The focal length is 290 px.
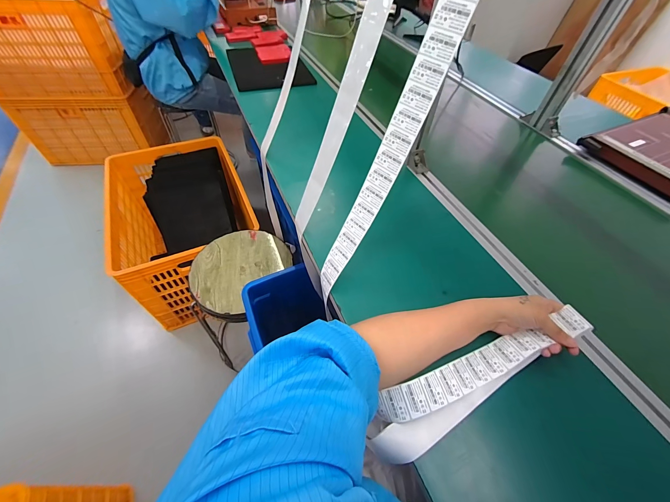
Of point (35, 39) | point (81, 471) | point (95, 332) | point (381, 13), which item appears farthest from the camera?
point (95, 332)

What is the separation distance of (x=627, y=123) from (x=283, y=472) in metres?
1.192

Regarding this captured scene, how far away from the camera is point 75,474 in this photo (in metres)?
0.966

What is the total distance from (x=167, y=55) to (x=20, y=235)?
1.186 m

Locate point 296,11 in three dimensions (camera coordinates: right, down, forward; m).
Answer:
(-0.231, -1.447, 1.760)

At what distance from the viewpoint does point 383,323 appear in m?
0.370

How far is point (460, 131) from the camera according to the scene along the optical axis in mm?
1057

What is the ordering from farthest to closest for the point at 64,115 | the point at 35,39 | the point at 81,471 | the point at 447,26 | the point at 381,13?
the point at 64,115, the point at 35,39, the point at 81,471, the point at 381,13, the point at 447,26

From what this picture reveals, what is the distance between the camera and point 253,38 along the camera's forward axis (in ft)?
3.705

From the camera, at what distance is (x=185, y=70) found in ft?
3.977

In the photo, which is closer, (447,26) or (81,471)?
(447,26)

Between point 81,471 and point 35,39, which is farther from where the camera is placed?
point 35,39

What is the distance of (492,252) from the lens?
54.6cm

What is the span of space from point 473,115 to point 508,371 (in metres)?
0.886

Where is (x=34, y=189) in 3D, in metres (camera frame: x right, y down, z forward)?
(-1.599, -0.325, 1.545)

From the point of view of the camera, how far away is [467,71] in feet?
5.004

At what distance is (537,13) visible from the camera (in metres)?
1.753

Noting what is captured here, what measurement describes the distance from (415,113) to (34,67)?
184.4 centimetres

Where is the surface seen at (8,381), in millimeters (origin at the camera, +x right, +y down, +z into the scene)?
(-1425, 569, 1270)

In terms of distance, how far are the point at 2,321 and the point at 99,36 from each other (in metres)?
1.335

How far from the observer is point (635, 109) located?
133.3cm

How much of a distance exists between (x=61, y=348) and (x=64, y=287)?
32.2 cm

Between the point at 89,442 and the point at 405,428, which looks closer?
the point at 405,428
